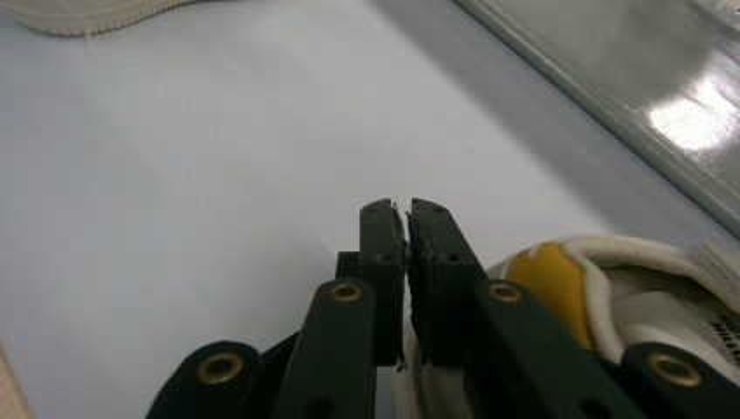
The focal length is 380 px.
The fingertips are 1 inch off the tabletop.
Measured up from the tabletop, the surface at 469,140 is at 0 inches.
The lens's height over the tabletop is 5 inches.
